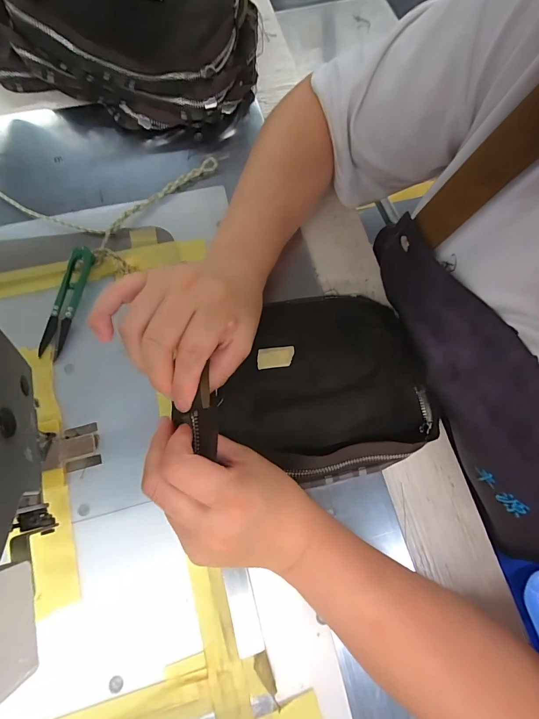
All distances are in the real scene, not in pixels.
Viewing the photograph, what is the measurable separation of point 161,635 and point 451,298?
315mm

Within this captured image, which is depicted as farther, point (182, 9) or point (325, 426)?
point (182, 9)

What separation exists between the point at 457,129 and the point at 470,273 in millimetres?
102

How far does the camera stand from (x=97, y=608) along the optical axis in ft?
0.836

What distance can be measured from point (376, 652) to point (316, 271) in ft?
0.985

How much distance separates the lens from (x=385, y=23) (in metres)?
0.801

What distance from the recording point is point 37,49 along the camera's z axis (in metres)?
0.361

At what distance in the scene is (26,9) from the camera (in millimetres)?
338

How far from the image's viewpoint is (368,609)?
0.702ft

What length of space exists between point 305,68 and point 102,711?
993 millimetres

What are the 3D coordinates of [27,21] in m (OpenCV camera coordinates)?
(-0.236, -0.329, 0.342)

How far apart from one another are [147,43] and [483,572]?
0.598 metres

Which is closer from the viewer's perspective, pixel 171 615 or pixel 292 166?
pixel 171 615

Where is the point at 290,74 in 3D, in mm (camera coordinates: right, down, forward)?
(26, -358, 441)

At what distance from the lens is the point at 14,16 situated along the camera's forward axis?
0.345 metres

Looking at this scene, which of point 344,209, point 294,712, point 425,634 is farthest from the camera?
point 344,209

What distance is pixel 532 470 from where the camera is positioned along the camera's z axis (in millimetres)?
217

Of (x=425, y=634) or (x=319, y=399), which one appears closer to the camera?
(x=425, y=634)

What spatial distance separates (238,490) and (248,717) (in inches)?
6.76

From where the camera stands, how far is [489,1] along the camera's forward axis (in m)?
0.199

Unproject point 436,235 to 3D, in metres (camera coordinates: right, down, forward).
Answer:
(0.119, -0.088, 0.249)

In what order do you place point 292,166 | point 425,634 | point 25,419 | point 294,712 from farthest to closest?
1. point 292,166
2. point 294,712
3. point 425,634
4. point 25,419

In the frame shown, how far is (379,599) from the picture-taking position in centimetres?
21.3
